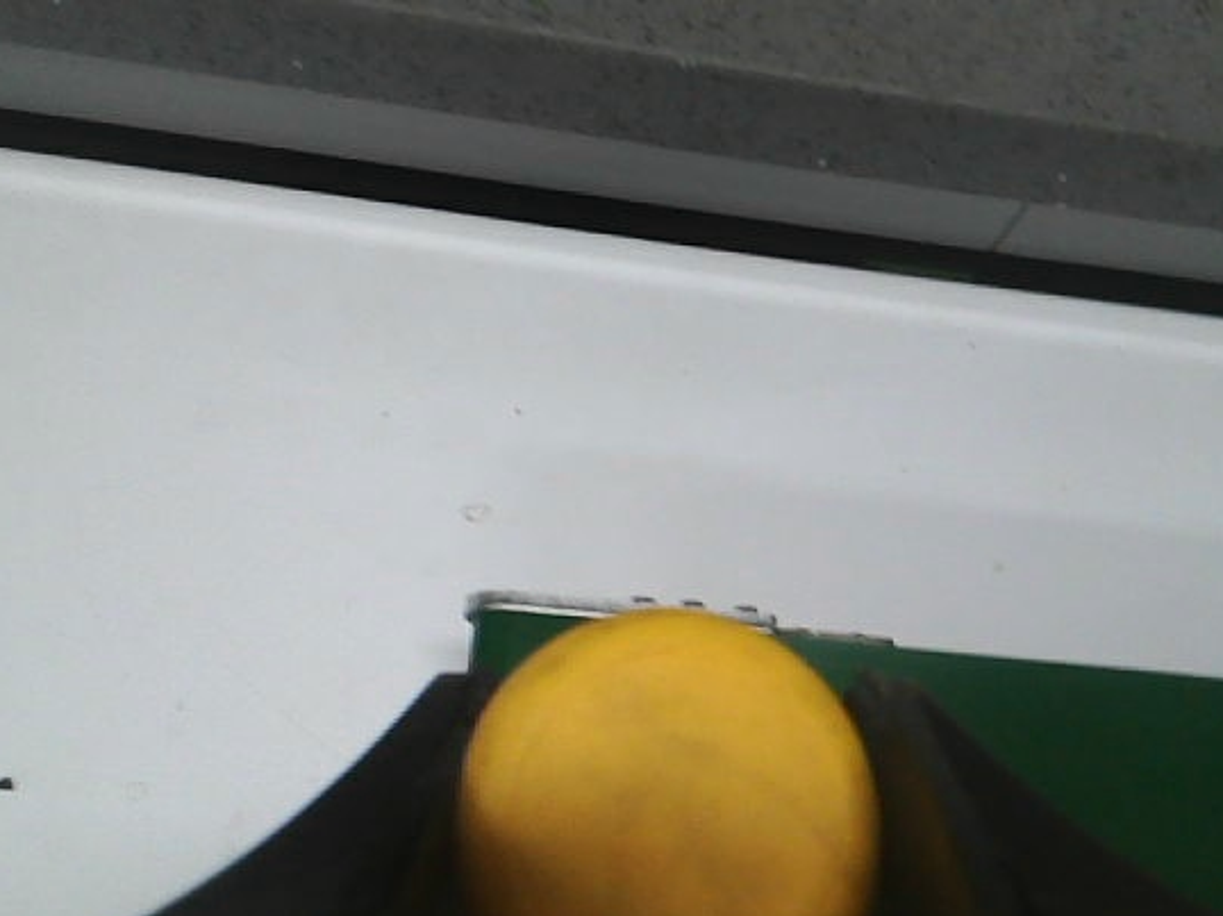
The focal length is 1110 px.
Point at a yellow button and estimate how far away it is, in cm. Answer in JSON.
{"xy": [669, 808], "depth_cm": 9.8}
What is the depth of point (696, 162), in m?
0.375
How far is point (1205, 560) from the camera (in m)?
0.399
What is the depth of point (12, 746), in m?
0.317
